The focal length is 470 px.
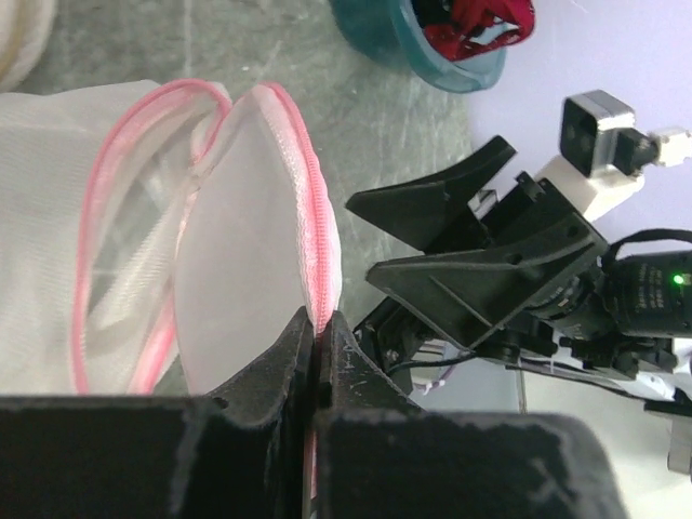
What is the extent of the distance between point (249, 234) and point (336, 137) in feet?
0.908

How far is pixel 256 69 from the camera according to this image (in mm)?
350

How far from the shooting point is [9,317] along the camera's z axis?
0.224 meters

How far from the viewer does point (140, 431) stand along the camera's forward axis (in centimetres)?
3.3

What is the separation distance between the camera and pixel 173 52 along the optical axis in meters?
0.294

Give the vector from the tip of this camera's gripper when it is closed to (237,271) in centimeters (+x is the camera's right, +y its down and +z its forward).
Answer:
(-3.4, -1.4, 2.9)

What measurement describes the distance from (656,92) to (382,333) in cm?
45.1

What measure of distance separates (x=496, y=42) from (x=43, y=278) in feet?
1.496

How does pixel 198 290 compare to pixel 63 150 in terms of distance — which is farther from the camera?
pixel 63 150

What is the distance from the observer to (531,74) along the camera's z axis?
638 mm

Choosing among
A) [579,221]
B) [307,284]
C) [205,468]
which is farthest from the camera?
[579,221]

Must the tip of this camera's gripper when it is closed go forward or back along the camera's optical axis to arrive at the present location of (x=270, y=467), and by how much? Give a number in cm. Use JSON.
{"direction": "back", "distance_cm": 10.1}

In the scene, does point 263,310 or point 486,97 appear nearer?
point 263,310

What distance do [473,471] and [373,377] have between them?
0.193 ft

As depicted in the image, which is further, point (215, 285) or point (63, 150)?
point (63, 150)

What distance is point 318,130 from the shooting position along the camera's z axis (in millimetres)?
407

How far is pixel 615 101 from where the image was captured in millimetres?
277

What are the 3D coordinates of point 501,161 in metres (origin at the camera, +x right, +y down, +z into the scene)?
(0.108, -0.068, 0.324)

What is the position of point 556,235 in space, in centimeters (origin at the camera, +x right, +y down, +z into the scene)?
(11.5, -1.3, 25.5)

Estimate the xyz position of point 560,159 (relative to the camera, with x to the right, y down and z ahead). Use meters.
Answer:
(0.144, -0.067, 0.313)

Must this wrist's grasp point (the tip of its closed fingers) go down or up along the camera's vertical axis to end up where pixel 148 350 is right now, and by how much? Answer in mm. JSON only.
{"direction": "down", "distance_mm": 33}

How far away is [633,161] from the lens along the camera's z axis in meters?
0.264

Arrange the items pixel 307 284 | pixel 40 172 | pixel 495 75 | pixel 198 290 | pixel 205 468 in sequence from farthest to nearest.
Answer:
pixel 495 75 > pixel 40 172 > pixel 198 290 > pixel 307 284 > pixel 205 468

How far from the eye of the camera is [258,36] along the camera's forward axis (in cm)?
34.9

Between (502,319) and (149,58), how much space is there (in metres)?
0.262

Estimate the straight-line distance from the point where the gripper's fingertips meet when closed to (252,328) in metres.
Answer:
0.039

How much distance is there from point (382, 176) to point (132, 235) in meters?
0.290
